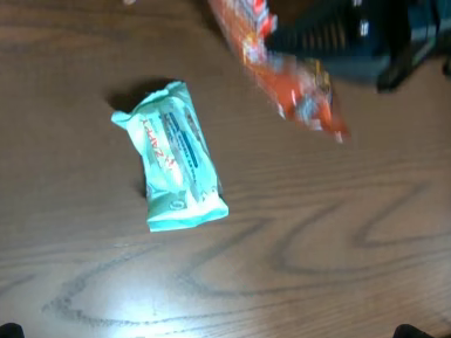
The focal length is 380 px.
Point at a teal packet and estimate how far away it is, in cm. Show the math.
Location: (161, 124)
Edge pixels: (147, 97), (191, 227)
Span in the image = √((191 − 147)² + (227 − 97)²) = 137 px
Physical span ≈ 11.5 cm
Distance = focal length × physical span ÷ span in the image = 380 × 11.5 ÷ 137 = 31.9 cm
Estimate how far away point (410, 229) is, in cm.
42.6
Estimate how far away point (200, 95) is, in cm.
34.8
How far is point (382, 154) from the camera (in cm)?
40.6
